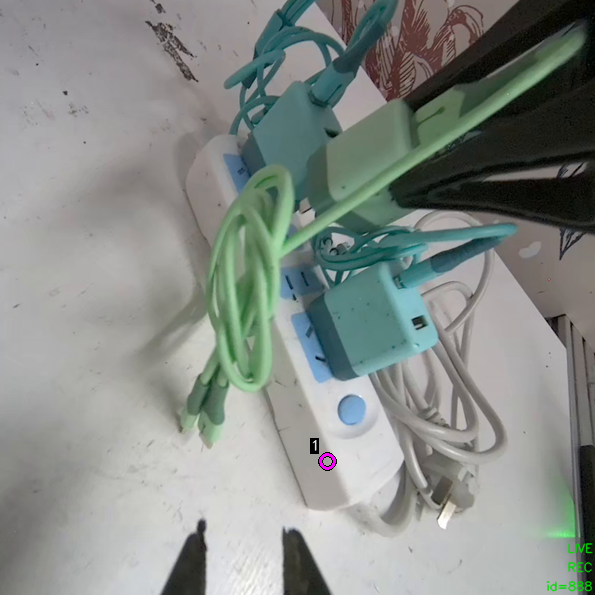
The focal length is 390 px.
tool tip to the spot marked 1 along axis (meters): 0.067
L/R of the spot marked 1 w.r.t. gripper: right
